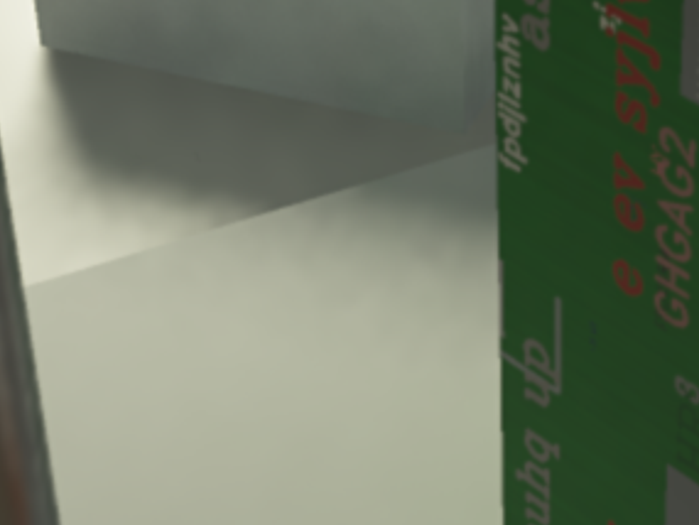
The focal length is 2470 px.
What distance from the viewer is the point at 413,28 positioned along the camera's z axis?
71.6 centimetres

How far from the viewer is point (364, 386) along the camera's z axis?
2.071 feet

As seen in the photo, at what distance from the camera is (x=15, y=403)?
33.8 centimetres

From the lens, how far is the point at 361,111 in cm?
74.3

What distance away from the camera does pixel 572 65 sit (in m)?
0.46
